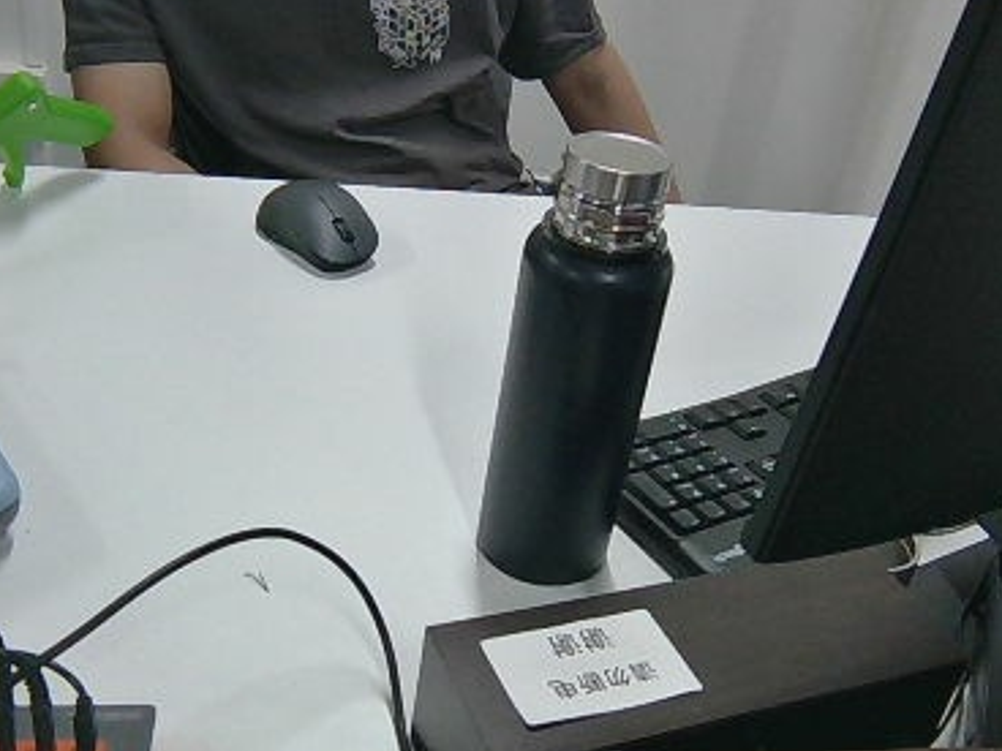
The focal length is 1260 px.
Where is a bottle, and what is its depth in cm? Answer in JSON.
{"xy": [597, 268], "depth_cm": 55.5}
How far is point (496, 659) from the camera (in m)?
0.509
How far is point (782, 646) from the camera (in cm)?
53.7
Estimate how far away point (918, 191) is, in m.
0.375
